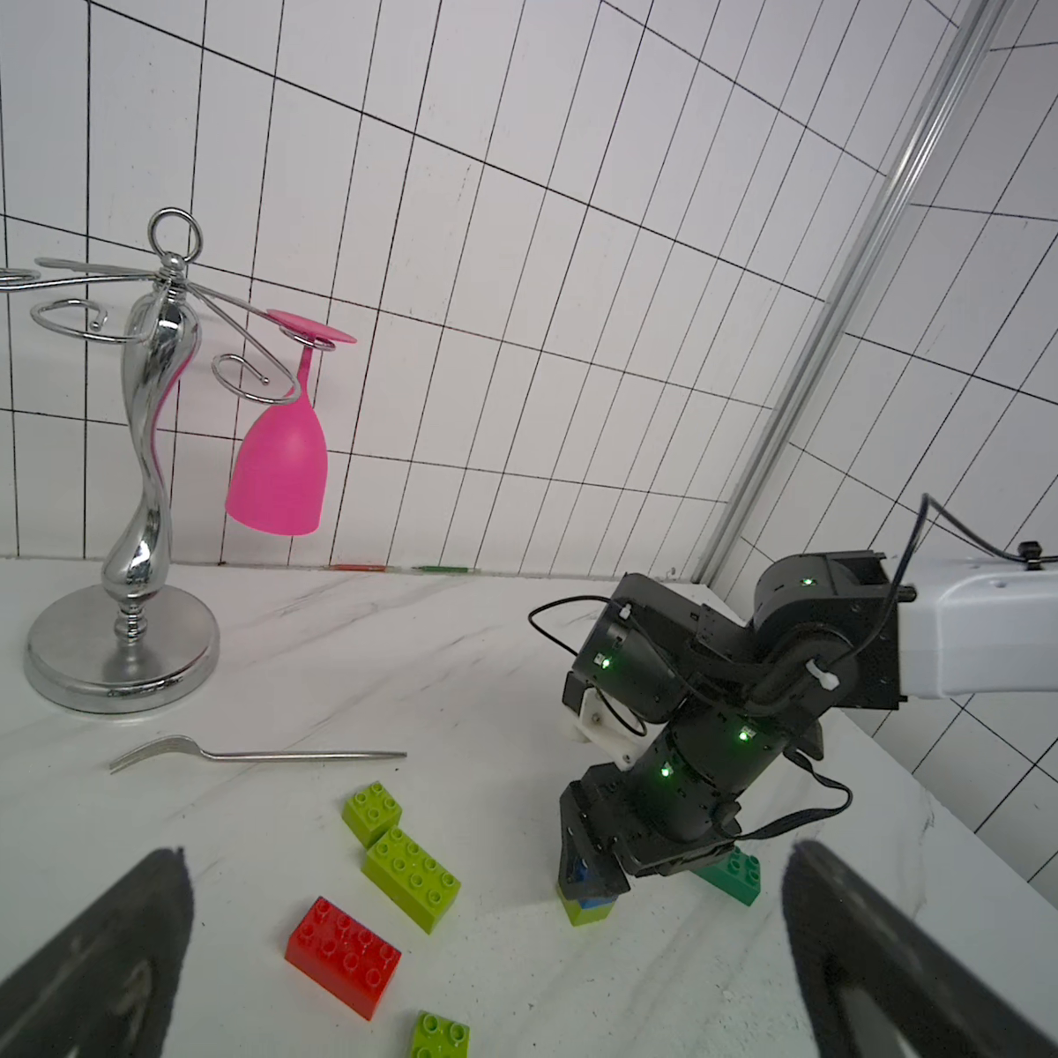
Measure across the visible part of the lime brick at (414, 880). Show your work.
Real size ≈ 6.4 cm
Edge pixels: (374, 844), (446, 910)
Size in pixels = √((446 - 374)² + (910 - 844)²) = 98 px
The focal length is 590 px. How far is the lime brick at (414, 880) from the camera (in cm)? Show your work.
Depth = focal length × real size / size in pixels = 590 × 6.4 / 98 = 38.5 cm
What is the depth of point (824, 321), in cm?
87.7
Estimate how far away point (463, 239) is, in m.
0.63
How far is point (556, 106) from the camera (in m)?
0.60
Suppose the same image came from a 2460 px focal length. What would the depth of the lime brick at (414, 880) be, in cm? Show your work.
Depth = focal length × real size / size in pixels = 2460 × 6.4 / 98 = 160.7 cm
